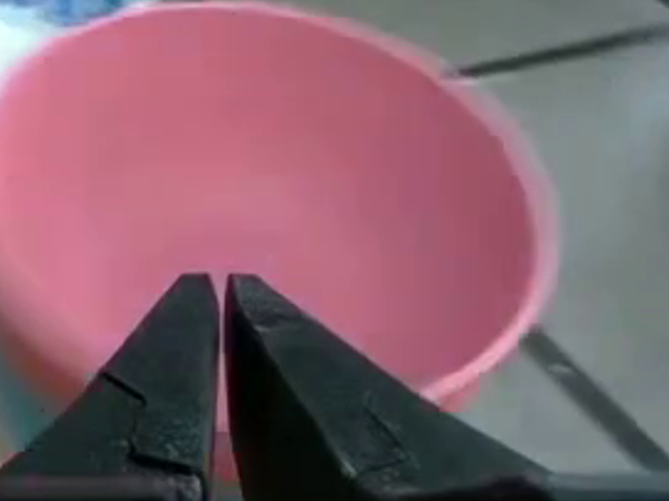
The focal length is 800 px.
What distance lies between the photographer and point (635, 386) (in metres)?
1.847

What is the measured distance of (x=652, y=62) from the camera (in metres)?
2.947

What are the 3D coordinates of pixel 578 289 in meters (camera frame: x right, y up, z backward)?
(0.541, -0.085, -2.008)

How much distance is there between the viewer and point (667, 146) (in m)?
2.573

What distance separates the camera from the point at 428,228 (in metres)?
0.227

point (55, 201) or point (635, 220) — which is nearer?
point (55, 201)

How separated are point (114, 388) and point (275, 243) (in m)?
0.172

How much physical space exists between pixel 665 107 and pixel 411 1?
2.821 ft

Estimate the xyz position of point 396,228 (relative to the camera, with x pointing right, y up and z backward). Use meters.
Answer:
(0.016, 0.007, -0.234)

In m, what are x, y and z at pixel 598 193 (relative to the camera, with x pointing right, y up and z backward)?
(0.678, 0.157, -2.309)

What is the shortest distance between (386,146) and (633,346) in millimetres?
1812

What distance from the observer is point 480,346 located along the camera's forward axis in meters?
0.189

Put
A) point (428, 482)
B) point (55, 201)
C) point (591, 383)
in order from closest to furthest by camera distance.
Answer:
1. point (428, 482)
2. point (55, 201)
3. point (591, 383)

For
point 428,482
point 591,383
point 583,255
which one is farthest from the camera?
point 583,255

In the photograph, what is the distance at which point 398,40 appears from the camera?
2603mm

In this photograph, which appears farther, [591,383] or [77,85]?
[591,383]

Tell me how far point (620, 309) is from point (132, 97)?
6.254ft

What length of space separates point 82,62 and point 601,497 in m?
0.210

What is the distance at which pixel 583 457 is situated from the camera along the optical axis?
166.7cm

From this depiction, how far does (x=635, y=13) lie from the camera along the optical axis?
3.212m

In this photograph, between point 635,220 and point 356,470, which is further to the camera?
point 635,220

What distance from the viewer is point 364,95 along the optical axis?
0.802 ft

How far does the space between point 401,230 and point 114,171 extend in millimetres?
84
